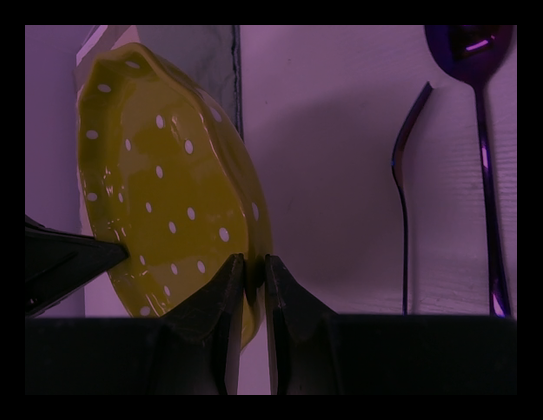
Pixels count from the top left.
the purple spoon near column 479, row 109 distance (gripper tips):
0.142 meters
